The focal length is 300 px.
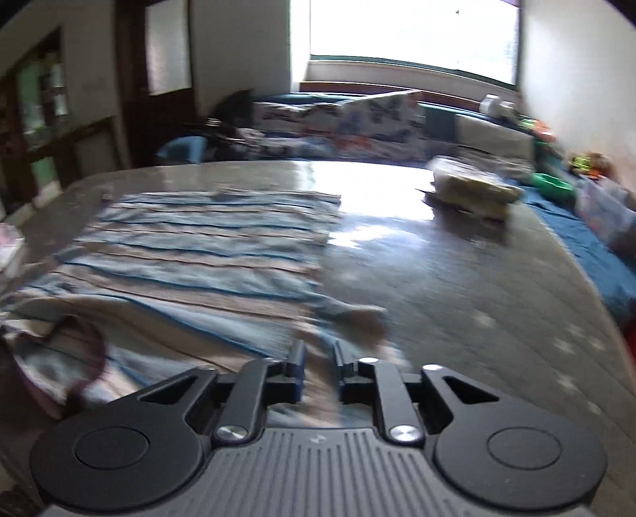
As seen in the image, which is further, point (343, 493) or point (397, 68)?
point (397, 68)

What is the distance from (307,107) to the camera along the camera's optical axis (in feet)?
5.521

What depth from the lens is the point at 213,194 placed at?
1.538ft

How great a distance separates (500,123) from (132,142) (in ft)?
10.105

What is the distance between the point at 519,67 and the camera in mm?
1784

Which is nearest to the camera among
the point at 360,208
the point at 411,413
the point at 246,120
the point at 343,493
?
the point at 343,493

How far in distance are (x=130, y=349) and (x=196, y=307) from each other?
7.7 centimetres

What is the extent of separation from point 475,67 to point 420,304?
115.76 inches

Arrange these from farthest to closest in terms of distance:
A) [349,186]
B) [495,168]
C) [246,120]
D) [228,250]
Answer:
[246,120] > [495,168] > [349,186] > [228,250]

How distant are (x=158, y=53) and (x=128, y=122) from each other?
73.9cm

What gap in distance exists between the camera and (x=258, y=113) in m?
1.744

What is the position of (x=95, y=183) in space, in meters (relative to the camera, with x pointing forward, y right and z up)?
(0.605, -0.603, 0.249)

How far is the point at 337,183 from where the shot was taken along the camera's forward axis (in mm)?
500

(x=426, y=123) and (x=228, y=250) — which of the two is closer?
(x=228, y=250)

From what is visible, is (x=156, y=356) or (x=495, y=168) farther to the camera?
(x=495, y=168)

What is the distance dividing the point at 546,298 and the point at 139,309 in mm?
436

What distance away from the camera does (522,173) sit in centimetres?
146.2

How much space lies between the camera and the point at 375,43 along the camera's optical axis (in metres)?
2.035

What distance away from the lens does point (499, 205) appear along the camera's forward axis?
40.2 centimetres

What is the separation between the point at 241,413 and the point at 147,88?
3.100 metres

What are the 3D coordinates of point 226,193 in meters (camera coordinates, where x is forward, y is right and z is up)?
(0.463, -0.152, 0.138)

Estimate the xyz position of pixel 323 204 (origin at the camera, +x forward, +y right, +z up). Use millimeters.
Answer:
(420, 9, 103)

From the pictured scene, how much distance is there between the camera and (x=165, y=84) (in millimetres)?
2097
